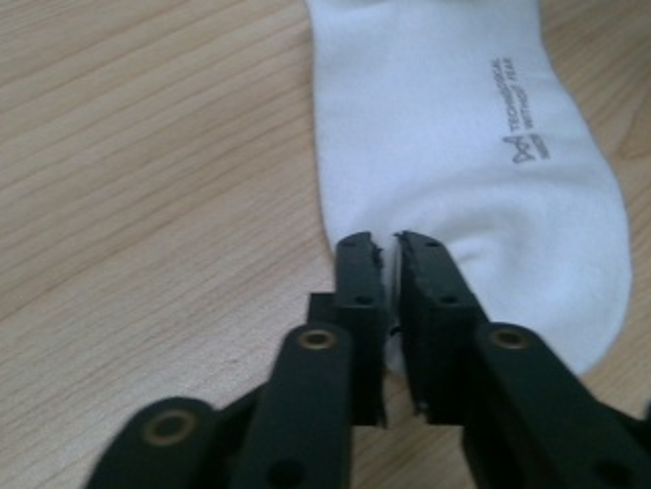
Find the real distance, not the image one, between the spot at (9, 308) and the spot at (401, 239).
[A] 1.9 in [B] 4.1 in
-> B
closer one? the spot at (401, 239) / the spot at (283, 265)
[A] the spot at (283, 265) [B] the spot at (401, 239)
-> B
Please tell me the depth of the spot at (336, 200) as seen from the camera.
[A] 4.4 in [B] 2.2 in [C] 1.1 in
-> A
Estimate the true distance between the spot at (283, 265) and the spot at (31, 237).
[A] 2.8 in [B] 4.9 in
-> A
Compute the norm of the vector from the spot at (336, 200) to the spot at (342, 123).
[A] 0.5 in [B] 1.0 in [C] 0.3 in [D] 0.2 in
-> B
